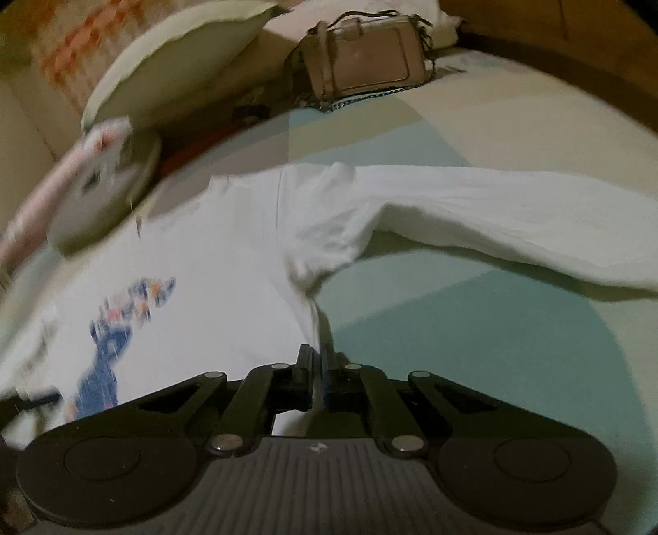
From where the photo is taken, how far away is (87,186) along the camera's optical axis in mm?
504

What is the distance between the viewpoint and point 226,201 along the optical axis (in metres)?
0.314

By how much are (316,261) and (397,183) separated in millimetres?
98

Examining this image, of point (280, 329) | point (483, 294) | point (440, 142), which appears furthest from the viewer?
point (440, 142)

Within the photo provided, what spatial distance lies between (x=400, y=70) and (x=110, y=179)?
1.802 ft

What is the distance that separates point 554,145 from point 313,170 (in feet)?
0.810

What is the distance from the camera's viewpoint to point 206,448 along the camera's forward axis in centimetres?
5.4

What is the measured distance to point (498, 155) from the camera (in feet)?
0.735

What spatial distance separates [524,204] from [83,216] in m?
0.632

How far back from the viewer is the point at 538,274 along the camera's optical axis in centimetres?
14.0

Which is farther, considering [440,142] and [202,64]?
[202,64]

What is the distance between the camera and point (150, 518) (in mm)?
32

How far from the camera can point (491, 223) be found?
6.12 inches

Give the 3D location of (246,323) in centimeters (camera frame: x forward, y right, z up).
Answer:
(18.9, -4.6, -2.6)

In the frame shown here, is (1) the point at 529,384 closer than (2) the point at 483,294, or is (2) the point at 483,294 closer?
(1) the point at 529,384

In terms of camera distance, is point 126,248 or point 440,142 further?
point 126,248

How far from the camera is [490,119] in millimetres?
271

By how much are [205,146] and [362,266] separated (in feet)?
1.636

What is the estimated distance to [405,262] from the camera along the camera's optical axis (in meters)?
0.180

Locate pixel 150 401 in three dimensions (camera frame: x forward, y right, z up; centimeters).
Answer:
(7.0, -4.6, -3.2)

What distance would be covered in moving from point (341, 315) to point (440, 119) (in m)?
0.276

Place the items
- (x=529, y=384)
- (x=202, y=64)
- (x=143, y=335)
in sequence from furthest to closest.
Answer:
1. (x=202, y=64)
2. (x=143, y=335)
3. (x=529, y=384)

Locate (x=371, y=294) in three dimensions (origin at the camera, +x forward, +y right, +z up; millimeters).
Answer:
(176, 30, -7)
